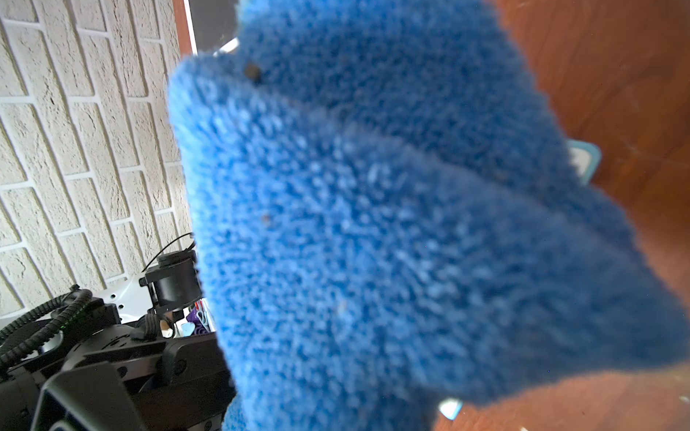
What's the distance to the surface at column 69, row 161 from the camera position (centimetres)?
49.1
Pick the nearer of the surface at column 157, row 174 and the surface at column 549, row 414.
surface at column 549, row 414
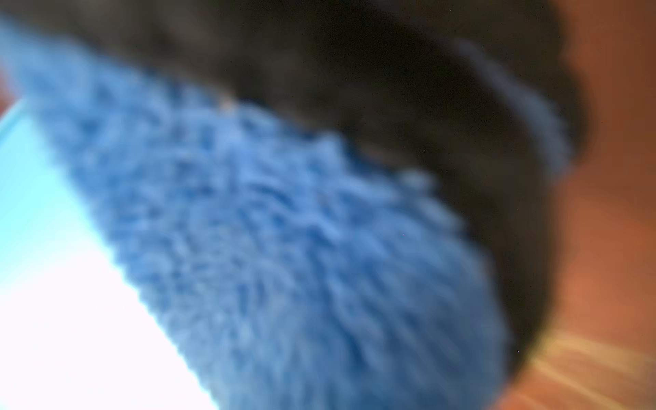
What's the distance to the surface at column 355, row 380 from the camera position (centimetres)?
6.1
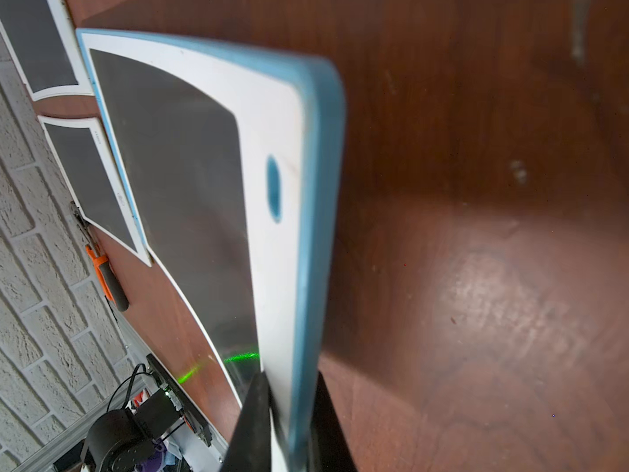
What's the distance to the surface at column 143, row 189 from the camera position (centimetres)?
23.7
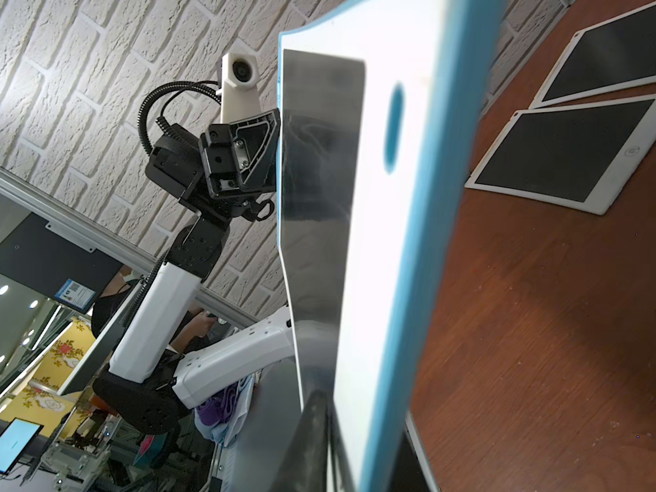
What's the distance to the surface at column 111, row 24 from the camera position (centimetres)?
61.8
